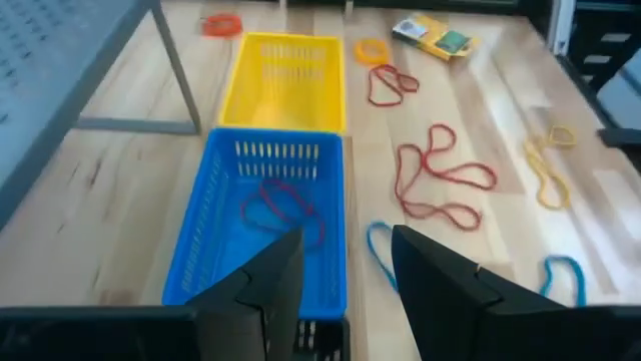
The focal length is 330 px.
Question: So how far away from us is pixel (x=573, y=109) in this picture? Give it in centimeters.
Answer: About 41.5 cm.

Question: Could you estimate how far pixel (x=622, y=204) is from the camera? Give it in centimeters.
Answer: About 33.1 cm.

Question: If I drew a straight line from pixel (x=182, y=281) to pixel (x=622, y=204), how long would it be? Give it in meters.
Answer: About 0.421 m.

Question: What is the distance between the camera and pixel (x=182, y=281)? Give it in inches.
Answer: About 8.4 in.

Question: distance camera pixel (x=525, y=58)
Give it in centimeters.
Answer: About 47.7 cm.

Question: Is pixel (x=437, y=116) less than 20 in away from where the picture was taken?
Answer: Yes.

